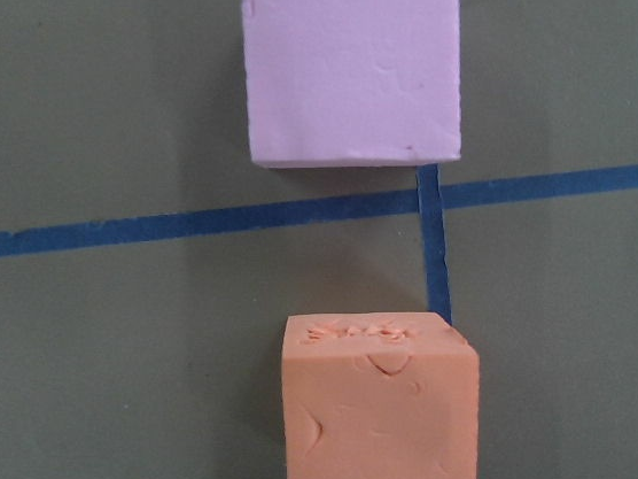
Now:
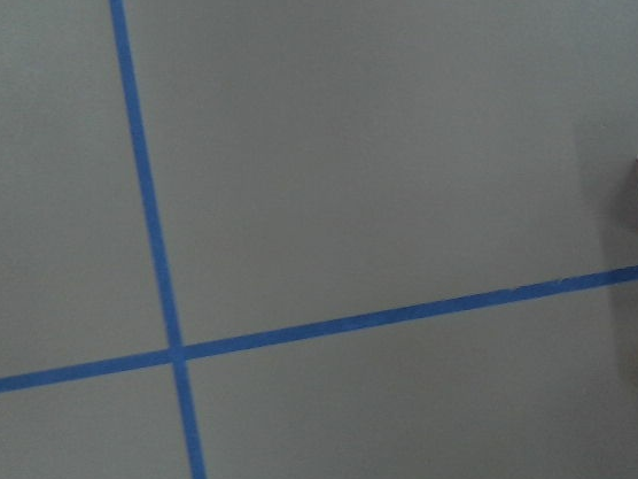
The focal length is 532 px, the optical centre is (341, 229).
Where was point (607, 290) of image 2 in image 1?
[183, 243]
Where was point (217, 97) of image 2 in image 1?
out of view
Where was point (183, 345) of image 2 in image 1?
out of view
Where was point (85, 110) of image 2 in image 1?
out of view
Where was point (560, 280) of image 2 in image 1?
[101, 221]
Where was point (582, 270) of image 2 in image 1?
[142, 206]
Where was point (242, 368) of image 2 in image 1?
out of view
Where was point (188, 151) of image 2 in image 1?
out of view
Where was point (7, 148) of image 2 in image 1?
out of view
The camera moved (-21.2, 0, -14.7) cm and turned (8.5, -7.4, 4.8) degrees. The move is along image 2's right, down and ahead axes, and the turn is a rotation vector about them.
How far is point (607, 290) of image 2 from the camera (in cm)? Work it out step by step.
Match in image 1: (183, 243)
Lens distortion: small
With the camera's turn undone = (183, 243) rotated by (-8.5, 7.4, -4.8) degrees = (258, 332)
Disparity in x = 258 − 607 = -349 px
Pixels from centre = 258 − 341 = -83 px
Depth = (focal length × move right − pixels from centre × move ahead) / disparity = (532 × (-21.2) − (-83) × (-14.7)) / (-349) = (-11278.4 − 1220.1) / (-349) = -12498.5 / (-349) = 35.8 cm
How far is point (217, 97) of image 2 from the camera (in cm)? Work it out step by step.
Match in image 1: out of view, so can't triangulate
Depth by eye ≈ 36.6 cm
